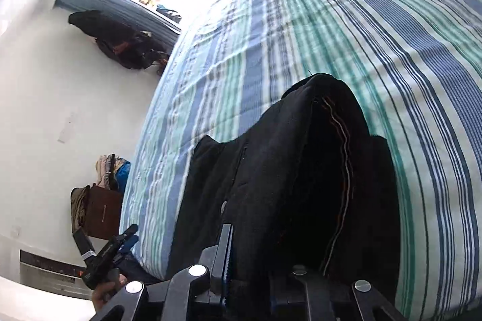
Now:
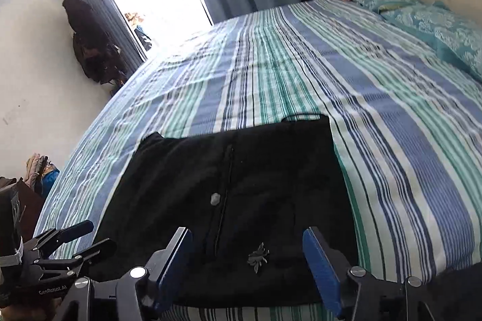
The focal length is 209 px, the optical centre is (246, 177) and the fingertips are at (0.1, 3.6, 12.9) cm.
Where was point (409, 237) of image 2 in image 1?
[458, 259]
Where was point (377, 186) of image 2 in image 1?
[436, 191]
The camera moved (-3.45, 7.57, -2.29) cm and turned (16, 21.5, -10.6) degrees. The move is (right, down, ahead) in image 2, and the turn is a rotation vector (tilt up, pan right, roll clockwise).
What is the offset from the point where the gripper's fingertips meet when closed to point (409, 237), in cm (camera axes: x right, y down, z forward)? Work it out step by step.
Match in image 1: (458, 259)
Lens distortion: too large to triangulate
Depth by eye ≈ 15.2 cm
Right of the camera ≈ 15.9 cm
Down from the camera ≈ 5.9 cm
From the fingertips = (right, down, depth) − fingertips = (15.9, 5.9, 15.2) − (0.1, 3.6, 12.9) = (15.8, 2.3, 2.3) cm
Between the fingers? no
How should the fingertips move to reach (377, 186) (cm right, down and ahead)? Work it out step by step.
Match in image 1: (436, 191)
Lens distortion: too large to triangulate
Depth by eye ≈ 20.0 cm
Right of the camera ≈ 14.5 cm
Down from the camera ≈ 1.0 cm
From the fingertips = (right, down, depth) − fingertips = (14.5, 1.0, 20.0) − (0.1, 3.6, 12.9) = (14.4, -2.6, 7.1) cm
Between the fingers? no
